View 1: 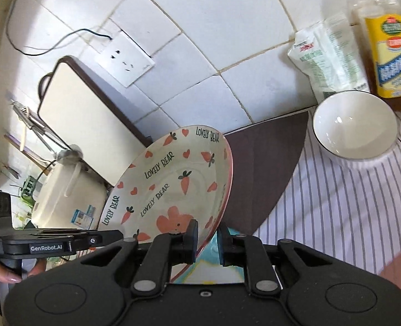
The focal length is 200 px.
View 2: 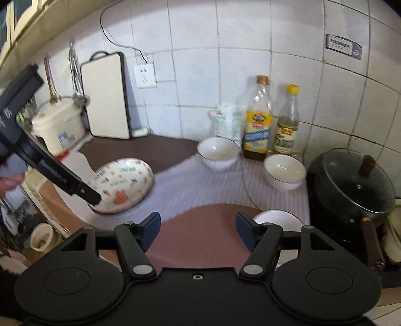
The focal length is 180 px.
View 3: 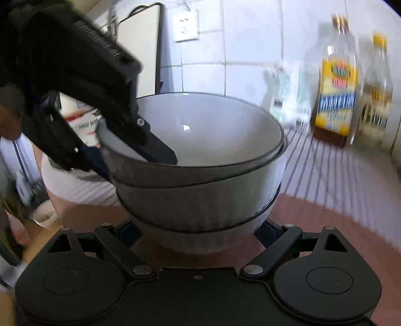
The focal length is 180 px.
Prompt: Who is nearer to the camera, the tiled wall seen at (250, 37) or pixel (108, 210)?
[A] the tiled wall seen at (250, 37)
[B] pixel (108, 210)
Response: B

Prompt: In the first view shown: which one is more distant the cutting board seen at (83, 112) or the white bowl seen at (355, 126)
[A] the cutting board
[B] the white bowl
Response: A

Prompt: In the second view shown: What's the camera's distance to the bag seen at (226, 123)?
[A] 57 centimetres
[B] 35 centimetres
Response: A

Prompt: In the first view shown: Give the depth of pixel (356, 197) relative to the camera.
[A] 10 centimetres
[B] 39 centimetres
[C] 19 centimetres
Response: C

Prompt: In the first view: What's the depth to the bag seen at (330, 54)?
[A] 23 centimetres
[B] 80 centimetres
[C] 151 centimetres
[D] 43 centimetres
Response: A

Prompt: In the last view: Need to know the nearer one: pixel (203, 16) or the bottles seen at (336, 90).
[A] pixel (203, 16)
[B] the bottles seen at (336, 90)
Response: B

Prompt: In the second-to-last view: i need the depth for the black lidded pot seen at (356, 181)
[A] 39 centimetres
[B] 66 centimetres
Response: A

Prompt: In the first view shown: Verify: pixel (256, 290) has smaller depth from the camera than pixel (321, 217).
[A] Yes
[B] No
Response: A

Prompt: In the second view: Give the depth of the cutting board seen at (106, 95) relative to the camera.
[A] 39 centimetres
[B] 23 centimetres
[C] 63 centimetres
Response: C

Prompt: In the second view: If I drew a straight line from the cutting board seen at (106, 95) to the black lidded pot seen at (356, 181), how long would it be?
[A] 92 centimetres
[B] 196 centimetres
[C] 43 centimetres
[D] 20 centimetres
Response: A

